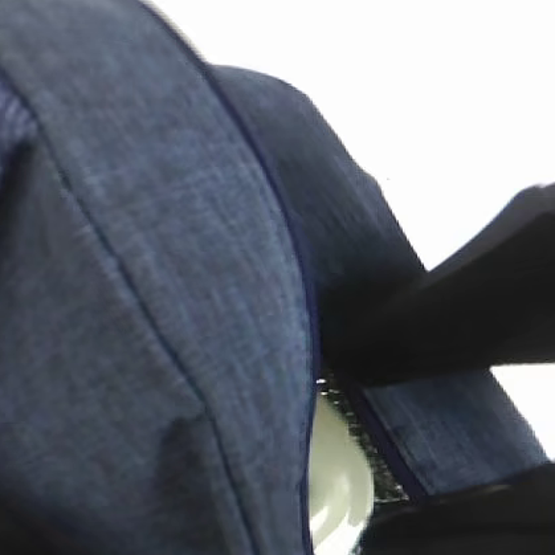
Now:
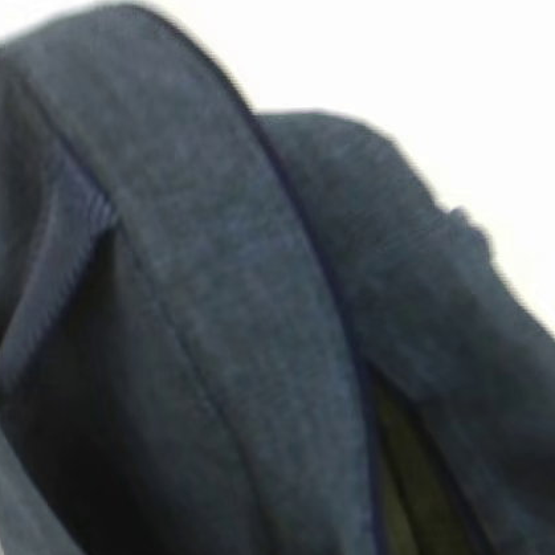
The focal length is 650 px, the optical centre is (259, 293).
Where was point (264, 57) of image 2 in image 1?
out of view
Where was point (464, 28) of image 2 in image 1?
out of view
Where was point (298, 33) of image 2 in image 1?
out of view
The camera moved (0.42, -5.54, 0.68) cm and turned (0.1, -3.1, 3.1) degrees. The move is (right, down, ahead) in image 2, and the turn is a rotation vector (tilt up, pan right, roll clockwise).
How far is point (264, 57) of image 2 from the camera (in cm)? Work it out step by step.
Match in image 1: out of view, so can't triangulate
Depth: about 40.8 cm
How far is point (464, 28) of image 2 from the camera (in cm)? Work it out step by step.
Match in image 1: out of view, so can't triangulate
Depth: about 49.0 cm
